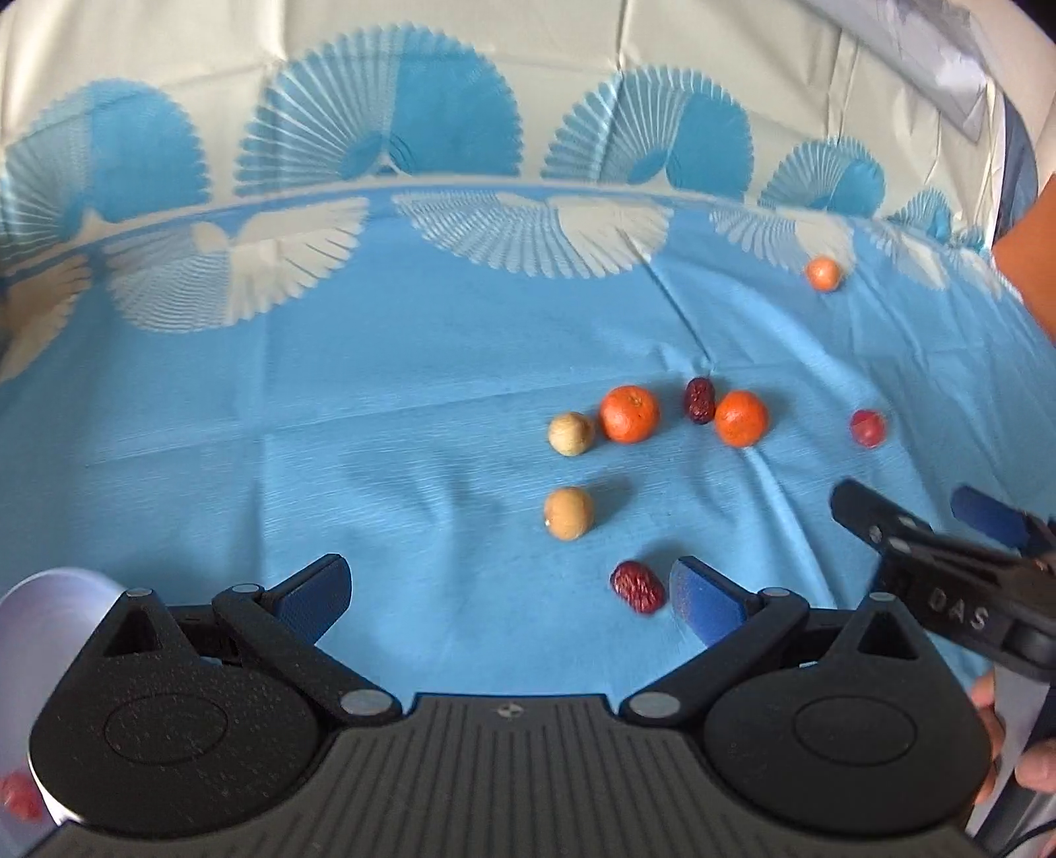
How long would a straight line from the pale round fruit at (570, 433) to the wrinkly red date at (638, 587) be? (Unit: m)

0.093 meters

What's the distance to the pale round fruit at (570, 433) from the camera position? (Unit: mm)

I'd say 273 millimeters.

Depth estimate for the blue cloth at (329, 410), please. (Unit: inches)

Maybe 11.3 inches.

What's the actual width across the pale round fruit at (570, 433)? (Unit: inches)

My estimate is 1.1 inches.

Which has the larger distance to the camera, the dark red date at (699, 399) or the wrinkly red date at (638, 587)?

I think the dark red date.

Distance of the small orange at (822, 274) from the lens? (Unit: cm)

Its depth is about 40.6 centimeters.

